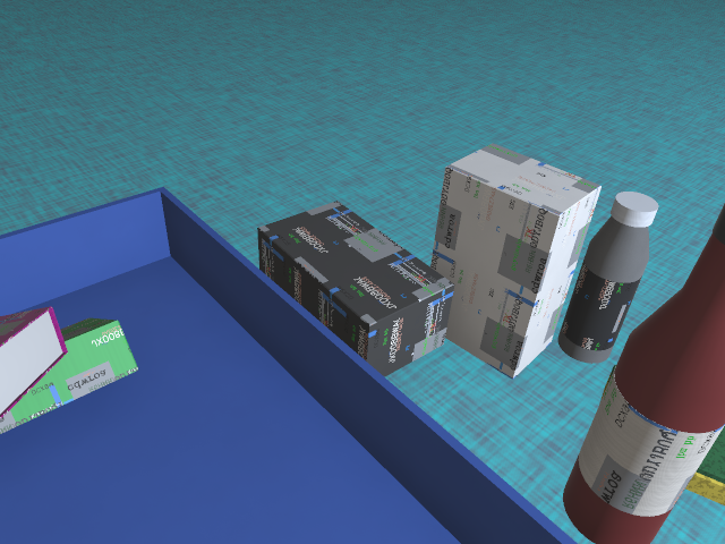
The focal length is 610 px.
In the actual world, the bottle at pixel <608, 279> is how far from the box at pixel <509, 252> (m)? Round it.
approximately 0.09 metres

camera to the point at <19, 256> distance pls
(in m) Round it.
approximately 0.50 metres

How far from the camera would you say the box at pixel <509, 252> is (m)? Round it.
approximately 0.44 metres

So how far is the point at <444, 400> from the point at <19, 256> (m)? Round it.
approximately 0.36 metres

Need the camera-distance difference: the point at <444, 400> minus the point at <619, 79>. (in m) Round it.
approximately -0.65 metres

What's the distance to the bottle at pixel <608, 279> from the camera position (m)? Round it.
approximately 0.47 metres

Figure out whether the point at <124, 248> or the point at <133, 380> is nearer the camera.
the point at <133, 380>

